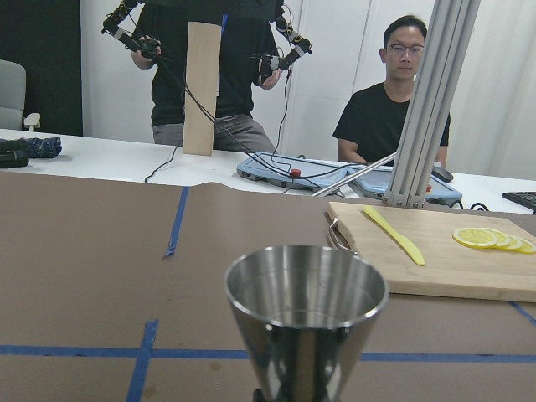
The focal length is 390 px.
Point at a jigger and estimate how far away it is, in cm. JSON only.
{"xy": [307, 303], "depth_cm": 17.6}
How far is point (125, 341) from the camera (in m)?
0.32
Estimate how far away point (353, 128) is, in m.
1.83
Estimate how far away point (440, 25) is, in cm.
59.7
